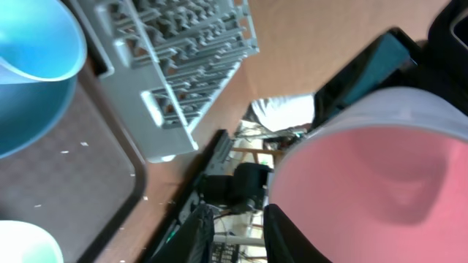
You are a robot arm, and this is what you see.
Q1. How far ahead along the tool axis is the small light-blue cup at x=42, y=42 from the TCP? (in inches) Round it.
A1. Something like 6 in.

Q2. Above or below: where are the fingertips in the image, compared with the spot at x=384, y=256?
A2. In the image, the fingertips are above the spot at x=384, y=256.

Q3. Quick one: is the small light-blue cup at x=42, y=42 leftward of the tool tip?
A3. Yes

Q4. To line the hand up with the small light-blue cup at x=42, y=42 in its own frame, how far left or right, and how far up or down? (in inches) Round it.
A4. Move 7 in left and 2 in up.

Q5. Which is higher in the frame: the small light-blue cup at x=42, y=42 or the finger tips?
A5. In the frame, the small light-blue cup at x=42, y=42 appears higher than the finger tips.

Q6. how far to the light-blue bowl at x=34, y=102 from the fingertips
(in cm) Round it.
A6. I'd put it at 25 cm.

